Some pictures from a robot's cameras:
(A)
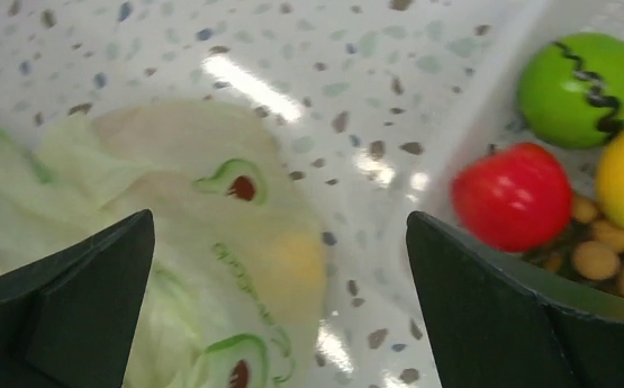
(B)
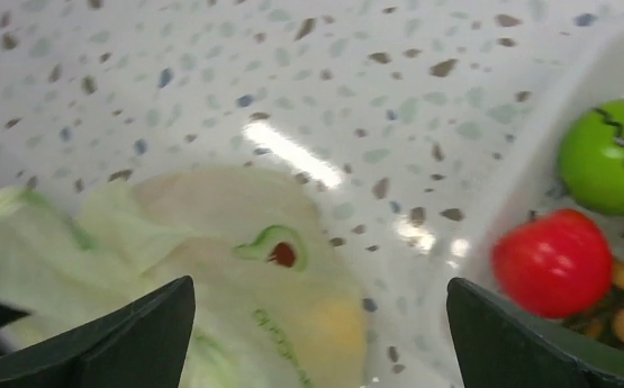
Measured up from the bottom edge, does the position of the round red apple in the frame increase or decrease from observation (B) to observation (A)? Increase.
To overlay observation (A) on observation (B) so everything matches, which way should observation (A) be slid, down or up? Down.
